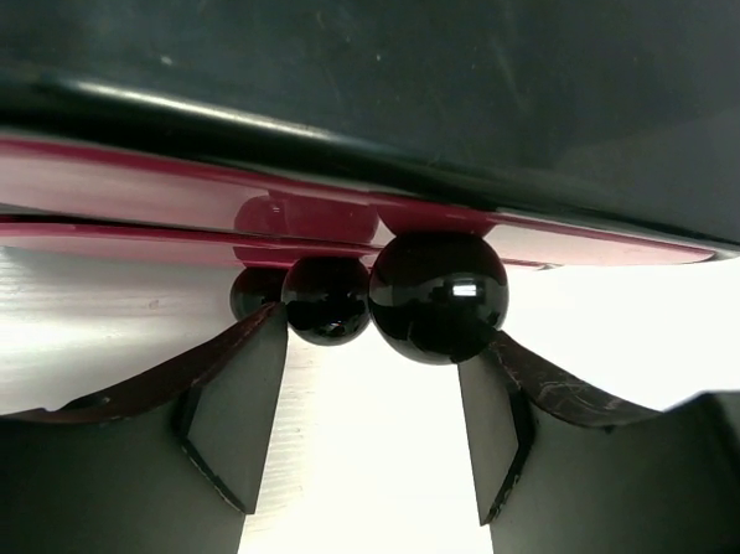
[request] Is the small black knob at x=439, y=294 sitting left or right of the fingertips?
[reply] right
[request] So how far away from us is the small black knob at x=439, y=294 in this picture? No need to be exact.
[reply] roughly 10 cm
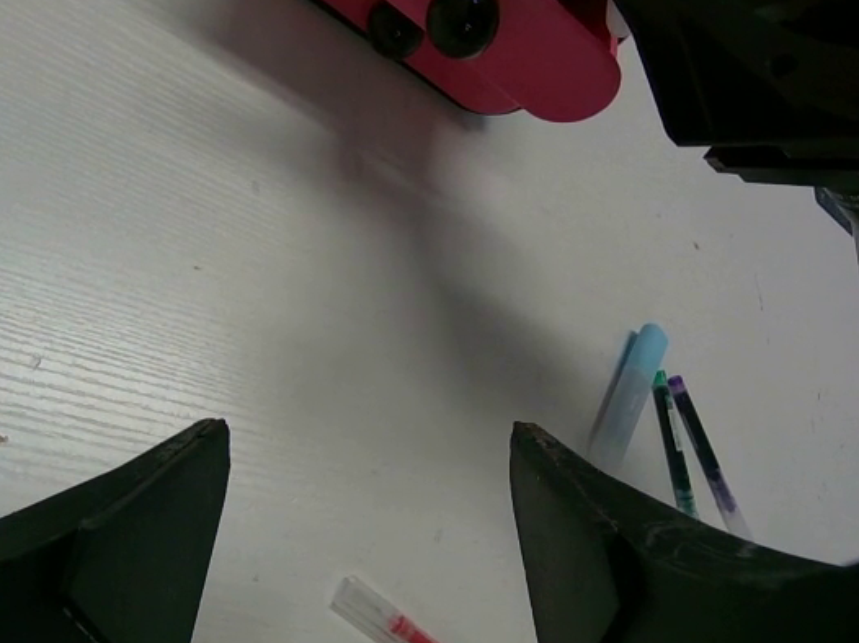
[request] Is the small black knob at x=464, y=10 sitting left or right of the fingertips?
[reply] right
[request] So how far away from us is the small black knob at x=464, y=10 in this picture? No need to be exact.
[reply] roughly 26 cm
